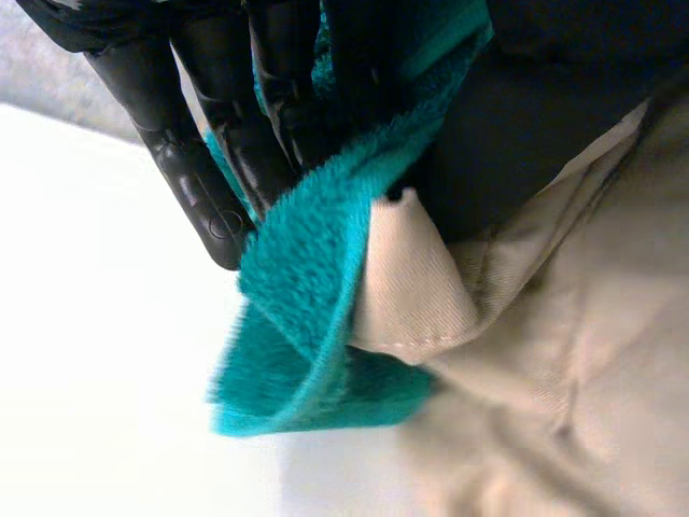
nearer item, the spot at pixel (67, 58) vs the spot at pixel (190, 403) - the spot at pixel (190, 403)
nearer item, the spot at pixel (162, 297) vs the spot at pixel (157, 495) - the spot at pixel (157, 495)
direct distance the spot at pixel (190, 403)–the spot at pixel (158, 291) - 12.4 centimeters
measured depth of the spot at pixel (65, 231) - 44.2 centimeters
distance from the spot at pixel (162, 297) to the spot at pixel (79, 218) - 13.9 centimeters
the spot at pixel (158, 291) depth - 42.7 centimeters
straight-line distance the spot at pixel (157, 495) to the spot at pixel (67, 58) - 45.6 centimeters
viewer distance to the spot at pixel (79, 218) - 45.7 centimeters
